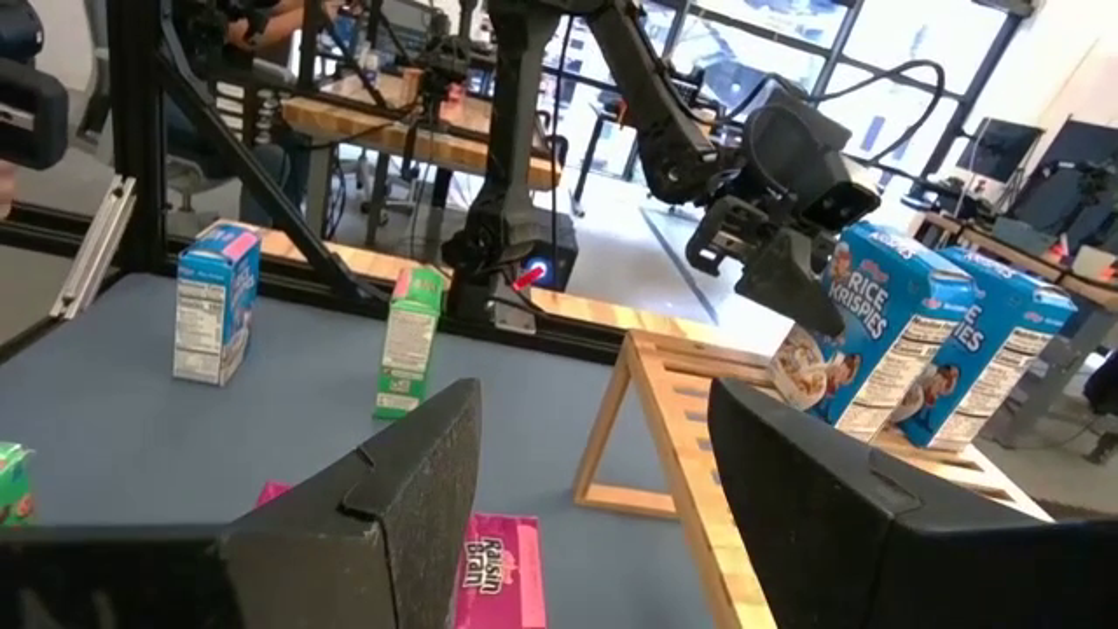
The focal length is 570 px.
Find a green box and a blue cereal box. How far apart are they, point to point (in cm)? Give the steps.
Green box: at (416, 296), depth ≈ 48.1 cm
Blue cereal box: at (219, 262), depth ≈ 45.0 cm
Difference across the image ≈ 15.2 cm
Depth difference = 48.1 - 45.0 = 3.1 cm
Total distance = sqrt(difference across the image^2 + depth difference^2) = sqrt(15.2^2 + 3.1^2) = 15.5 cm
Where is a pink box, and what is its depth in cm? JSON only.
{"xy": [498, 603], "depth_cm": 24.4}
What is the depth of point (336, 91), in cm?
184.0
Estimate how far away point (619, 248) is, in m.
3.65
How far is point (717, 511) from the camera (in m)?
0.27
